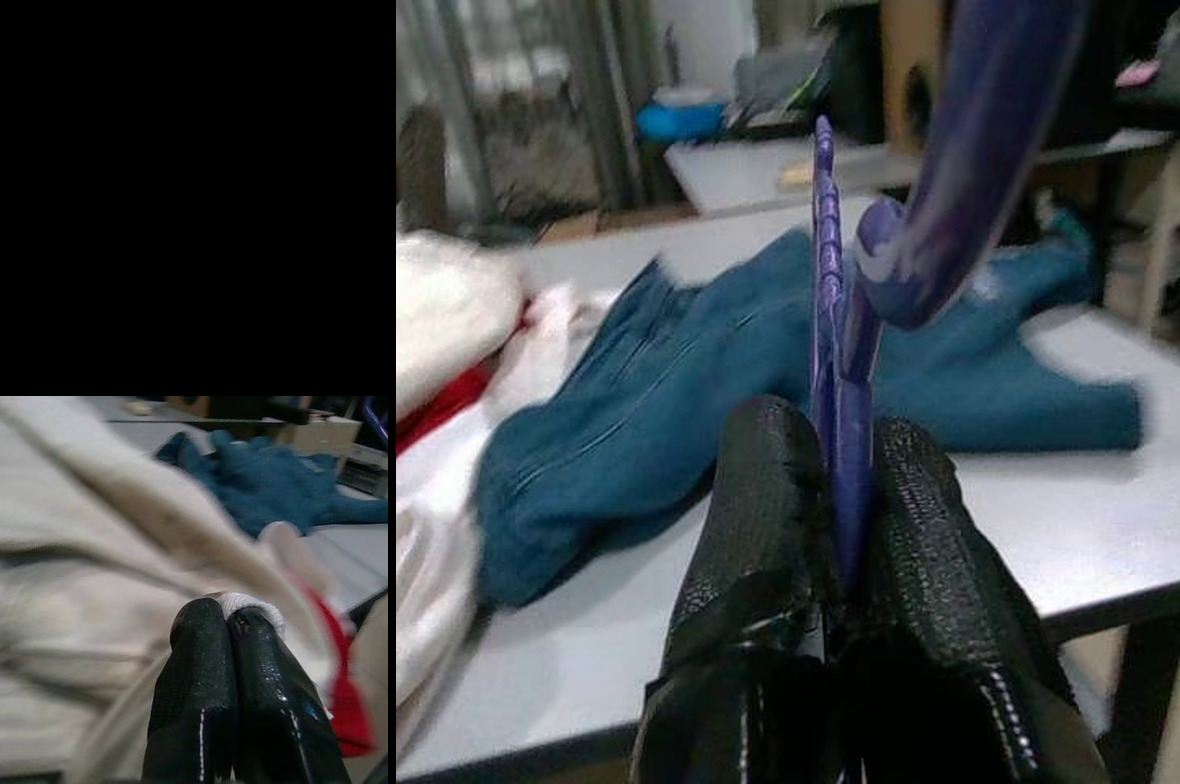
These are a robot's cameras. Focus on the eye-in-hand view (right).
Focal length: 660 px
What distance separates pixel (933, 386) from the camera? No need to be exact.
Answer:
330 mm.
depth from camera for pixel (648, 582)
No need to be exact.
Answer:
265 mm.
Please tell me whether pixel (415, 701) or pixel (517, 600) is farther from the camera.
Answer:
Pixel (517, 600).
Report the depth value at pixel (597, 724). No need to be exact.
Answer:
212 mm.
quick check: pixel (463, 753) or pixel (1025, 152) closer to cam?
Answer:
Pixel (1025, 152).
